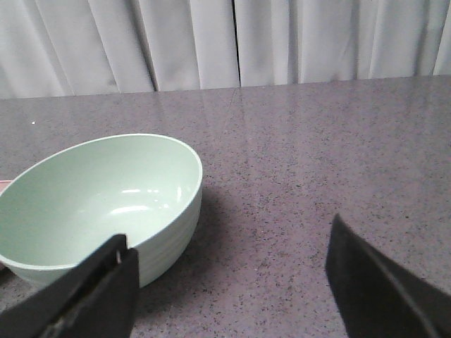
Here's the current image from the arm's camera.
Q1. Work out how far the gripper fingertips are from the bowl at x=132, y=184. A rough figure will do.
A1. ~332 millimetres

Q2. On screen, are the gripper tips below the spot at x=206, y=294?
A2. no

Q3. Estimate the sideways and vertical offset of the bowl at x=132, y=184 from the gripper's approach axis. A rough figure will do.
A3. left 118 millimetres and down 107 millimetres

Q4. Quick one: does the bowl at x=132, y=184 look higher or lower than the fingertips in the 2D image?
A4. higher

